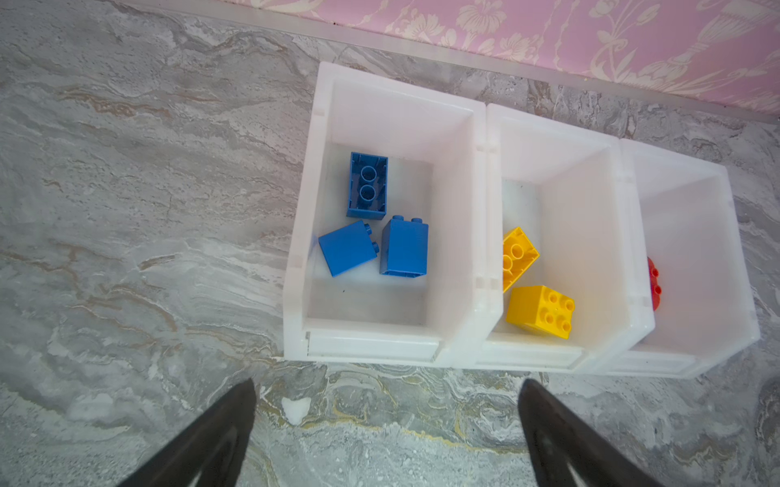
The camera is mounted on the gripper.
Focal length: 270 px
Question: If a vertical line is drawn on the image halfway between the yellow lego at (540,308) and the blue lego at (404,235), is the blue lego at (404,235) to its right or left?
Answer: Left.

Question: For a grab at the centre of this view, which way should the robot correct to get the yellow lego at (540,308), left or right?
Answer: Right.

